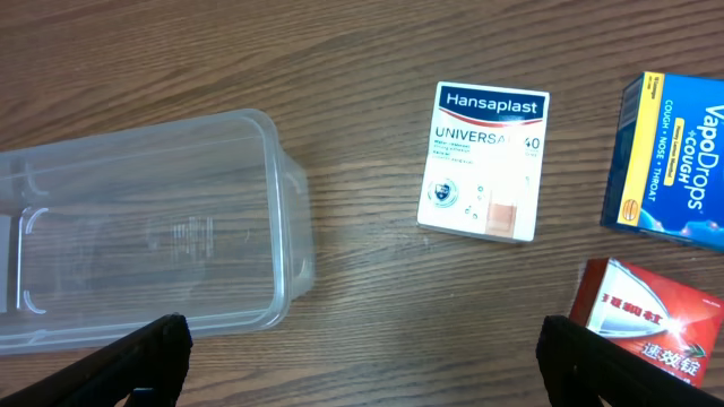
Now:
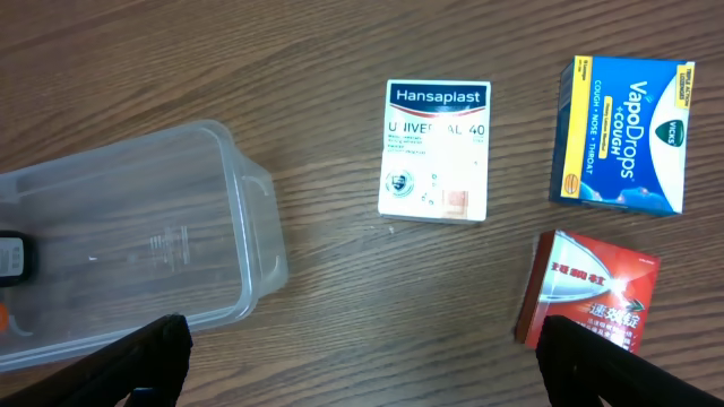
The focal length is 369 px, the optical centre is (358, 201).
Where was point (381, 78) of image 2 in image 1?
[428, 79]
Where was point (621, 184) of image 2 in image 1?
[687, 216]
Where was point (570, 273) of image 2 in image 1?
[623, 307]
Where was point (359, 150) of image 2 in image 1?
[398, 154]
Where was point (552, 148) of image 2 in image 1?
[608, 169]
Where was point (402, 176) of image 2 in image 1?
[446, 186]
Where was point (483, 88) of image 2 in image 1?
[541, 99]
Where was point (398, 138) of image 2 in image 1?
[445, 144]
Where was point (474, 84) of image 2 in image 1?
[532, 93]
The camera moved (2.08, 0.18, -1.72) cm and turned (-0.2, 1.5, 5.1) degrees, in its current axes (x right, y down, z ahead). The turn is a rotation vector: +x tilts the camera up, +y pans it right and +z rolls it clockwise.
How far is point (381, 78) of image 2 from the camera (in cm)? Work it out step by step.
In image 1: (428, 79)
Lens distortion: small
Without the rotation = (428, 79) rotated by (0.2, -1.5, -5.1) degrees = (407, 73)
Shift in x = 407 - 381 = 26 px
Pixels from centre = 407 - 358 = 49 px
Depth = (focal length * move right - pixels from centre * move ahead) / shift = (369 * 2.08 - 49 * (-1.72)) / 26 = (767.52 - (-84.28)) / 26 = 851.8 / 26 = 32.8 cm
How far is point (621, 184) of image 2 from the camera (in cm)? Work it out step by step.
In image 1: (687, 216)
Lens distortion: small
Without the rotation = (687, 216) rotated by (0.2, -1.5, -5.1) degrees = (670, 186)
Shift in x = 670 - 621 = 49 px
Pixels from centre = 670 - 358 = 312 px
Depth = (focal length * move right - pixels from centre * move ahead) / shift = (369 * 2.08 - 312 * (-1.72)) / 49 = (767.52 - (-536.64)) / 49 = 1304.16 / 49 = 26.6 cm
